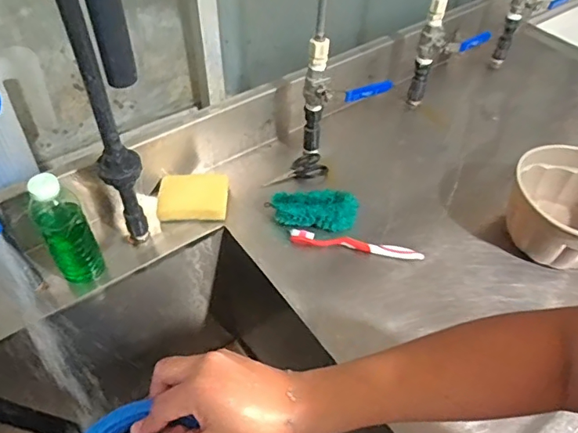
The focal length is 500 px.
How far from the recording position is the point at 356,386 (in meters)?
0.376

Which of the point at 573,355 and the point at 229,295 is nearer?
the point at 573,355

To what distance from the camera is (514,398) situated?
0.373 m

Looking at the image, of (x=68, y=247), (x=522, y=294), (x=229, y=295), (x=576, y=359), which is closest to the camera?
(x=576, y=359)

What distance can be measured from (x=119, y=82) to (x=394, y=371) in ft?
0.928

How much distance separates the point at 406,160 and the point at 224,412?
0.752m

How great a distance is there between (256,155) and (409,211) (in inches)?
10.62

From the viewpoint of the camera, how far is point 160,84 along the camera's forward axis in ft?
2.615

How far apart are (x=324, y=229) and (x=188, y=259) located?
207 mm

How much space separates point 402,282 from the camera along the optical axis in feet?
2.228

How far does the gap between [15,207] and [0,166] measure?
6.3 cm

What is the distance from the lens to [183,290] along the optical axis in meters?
0.767

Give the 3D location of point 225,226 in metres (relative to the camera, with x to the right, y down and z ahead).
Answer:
(-0.095, 0.015, 0.735)

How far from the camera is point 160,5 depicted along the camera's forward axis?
73.8cm

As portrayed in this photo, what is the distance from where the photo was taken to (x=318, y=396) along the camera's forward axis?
37.7cm

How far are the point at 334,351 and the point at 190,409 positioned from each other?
28.5 cm

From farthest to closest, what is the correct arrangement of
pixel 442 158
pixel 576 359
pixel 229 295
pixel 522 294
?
1. pixel 442 158
2. pixel 229 295
3. pixel 522 294
4. pixel 576 359

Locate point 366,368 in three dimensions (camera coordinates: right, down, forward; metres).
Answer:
(0.061, 0.119, 0.388)

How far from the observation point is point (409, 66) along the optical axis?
0.949 meters

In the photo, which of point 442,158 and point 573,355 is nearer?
point 573,355

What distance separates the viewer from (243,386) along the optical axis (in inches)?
14.50

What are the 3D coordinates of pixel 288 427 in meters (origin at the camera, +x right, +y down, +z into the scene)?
(0.000, 0.155, 0.364)

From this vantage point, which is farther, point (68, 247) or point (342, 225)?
point (342, 225)
